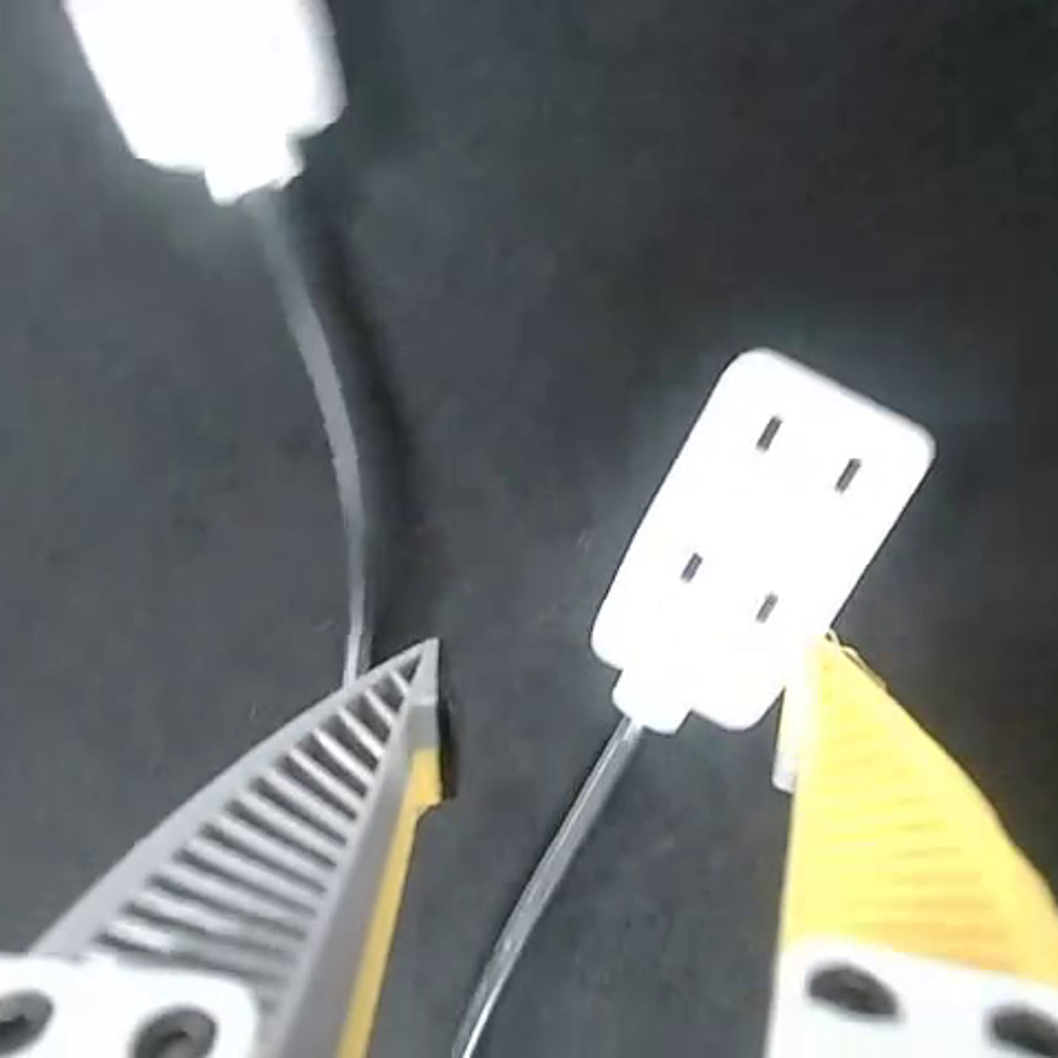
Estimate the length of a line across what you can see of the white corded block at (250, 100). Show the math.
Physical size ≈ 3.5 cm
Opposite edges: (109, 100), (342, 100)
Size in pixels = 342 − 109 = 233 px
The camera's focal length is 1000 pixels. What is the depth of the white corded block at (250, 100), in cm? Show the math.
Depth = focal length × physical size ÷ size in pixels = 1000 × 3.5 ÷ 233 = 15.0 cm
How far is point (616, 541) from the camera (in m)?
0.17
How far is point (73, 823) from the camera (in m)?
0.19
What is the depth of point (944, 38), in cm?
14.9
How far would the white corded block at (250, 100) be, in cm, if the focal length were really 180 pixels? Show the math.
Depth = focal length × physical size ÷ size in pixels = 180 × 3.5 ÷ 233 = 2.7 cm
